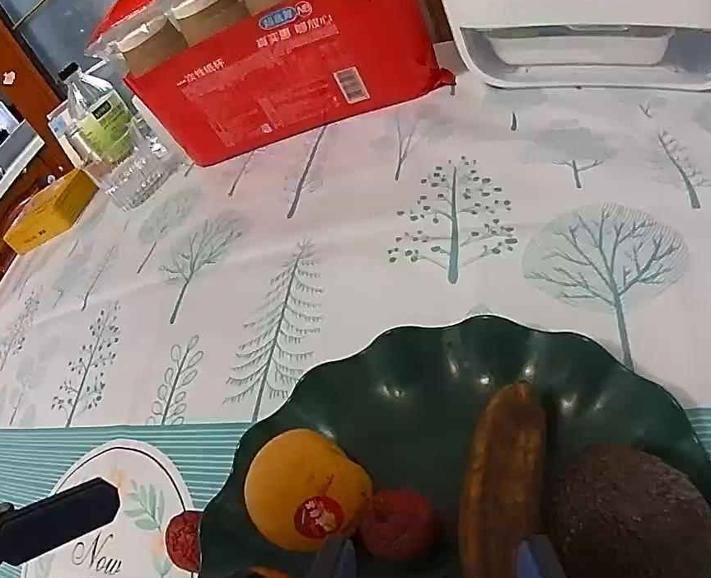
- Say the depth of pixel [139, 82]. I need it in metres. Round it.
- approx. 0.45 m
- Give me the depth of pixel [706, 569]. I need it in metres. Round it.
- approx. 0.11 m
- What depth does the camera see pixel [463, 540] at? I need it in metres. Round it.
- approx. 0.16 m
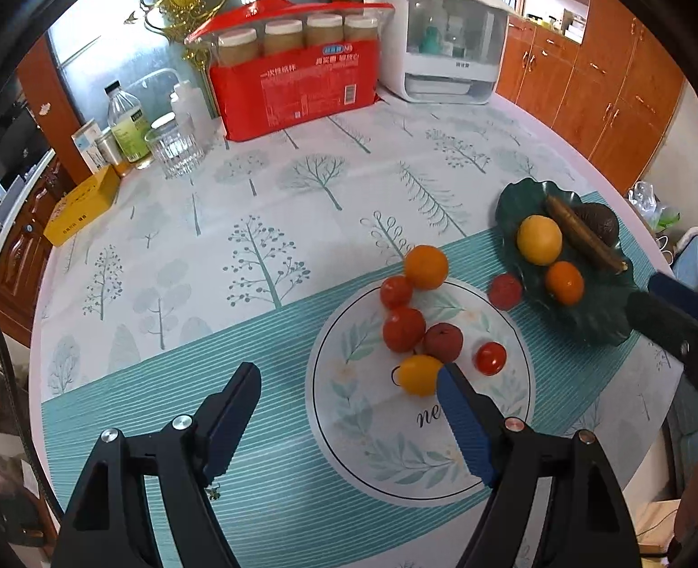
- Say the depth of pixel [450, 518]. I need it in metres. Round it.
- approx. 0.15 m
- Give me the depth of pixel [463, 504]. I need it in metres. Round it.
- approx. 0.15 m
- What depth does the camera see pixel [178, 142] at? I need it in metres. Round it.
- approx. 0.34 m
